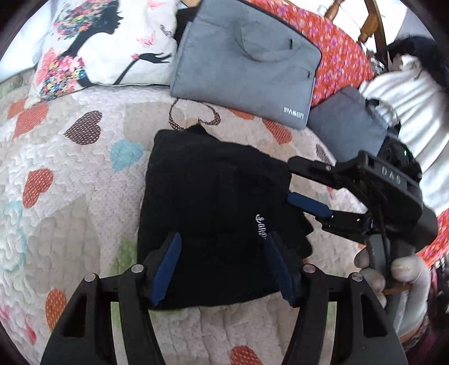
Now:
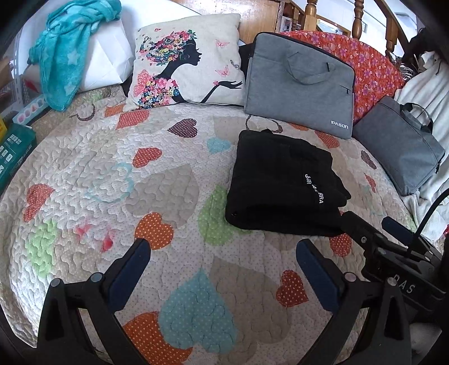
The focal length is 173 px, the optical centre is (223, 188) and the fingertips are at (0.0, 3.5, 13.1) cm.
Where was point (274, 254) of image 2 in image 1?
[217, 335]
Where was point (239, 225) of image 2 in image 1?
[161, 304]
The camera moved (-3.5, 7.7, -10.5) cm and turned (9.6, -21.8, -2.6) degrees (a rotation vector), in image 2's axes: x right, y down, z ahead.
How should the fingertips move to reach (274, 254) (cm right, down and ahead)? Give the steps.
In image 1: (217, 335)
Lens distortion: too large to triangulate
Depth: about 19.7 cm
Right of the camera: about 6.4 cm
Down from the camera: about 8.2 cm
From the fingertips = (right, down, depth) - fingertips = (6.4, 8.2, 19.7) - (0.0, 3.5, 13.1) = (6.4, 4.7, 6.6) cm
Is that point where the fingertips would close? no
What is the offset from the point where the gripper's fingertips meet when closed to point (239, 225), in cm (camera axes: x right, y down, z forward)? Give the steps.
In image 1: (161, 304)
Lens distortion: too large to triangulate
Depth: about 22.1 cm
Right of the camera = (x - centre x) * depth / focal length = (239 - 223) * 22.1 / 173 = 2.0 cm
Down from the camera = (y - centre y) * depth / focal length = (225 - 188) * 22.1 / 173 = 4.7 cm
From the fingertips = (right, down, depth) - fingertips = (2.0, 4.7, 22.1) - (0.0, 3.5, 13.1) = (2.0, 1.2, 9.0) cm
Is that point where the fingertips would close? no
